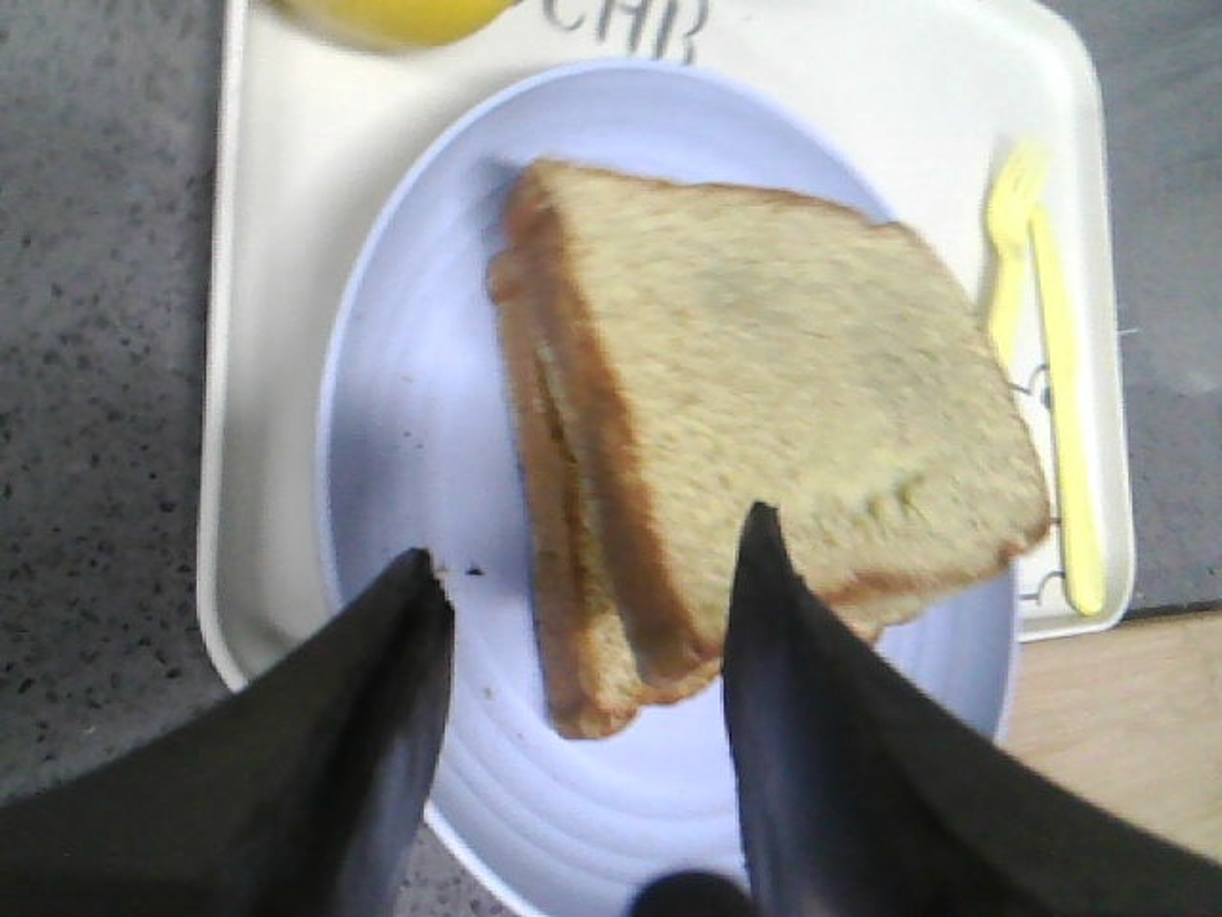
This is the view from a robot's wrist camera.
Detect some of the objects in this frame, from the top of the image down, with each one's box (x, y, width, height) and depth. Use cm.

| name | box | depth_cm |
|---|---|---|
| white tray | [199, 0, 935, 688] | 37.6 |
| light purple plate | [317, 61, 697, 856] | 21.8 |
| yellow object | [985, 141, 63, 230] | 40.0 |
| sandwich | [489, 160, 559, 577] | 19.7 |
| yellow object | [1029, 204, 77, 411] | 39.6 |

